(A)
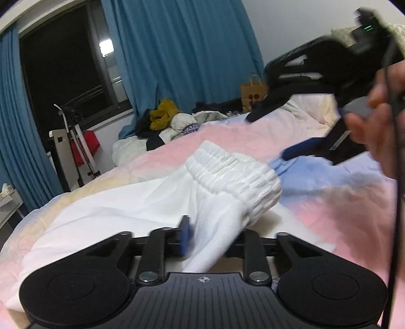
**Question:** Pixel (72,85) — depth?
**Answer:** 1.39 meters

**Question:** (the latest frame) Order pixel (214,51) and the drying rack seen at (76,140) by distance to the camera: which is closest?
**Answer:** the drying rack seen at (76,140)

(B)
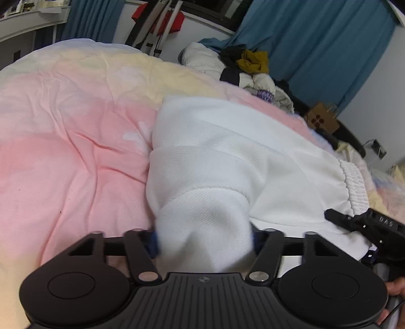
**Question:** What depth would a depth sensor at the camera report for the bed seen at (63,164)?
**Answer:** 0.18 meters

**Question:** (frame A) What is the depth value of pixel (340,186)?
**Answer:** 0.26 meters

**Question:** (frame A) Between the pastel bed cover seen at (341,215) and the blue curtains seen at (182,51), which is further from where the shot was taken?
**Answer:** the blue curtains

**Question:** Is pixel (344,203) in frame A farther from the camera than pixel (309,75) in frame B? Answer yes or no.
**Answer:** no

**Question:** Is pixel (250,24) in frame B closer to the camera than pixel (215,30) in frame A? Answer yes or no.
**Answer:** yes

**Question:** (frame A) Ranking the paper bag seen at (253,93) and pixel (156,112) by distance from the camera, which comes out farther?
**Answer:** the paper bag seen at (253,93)

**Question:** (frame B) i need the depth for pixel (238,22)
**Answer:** 1.27 meters

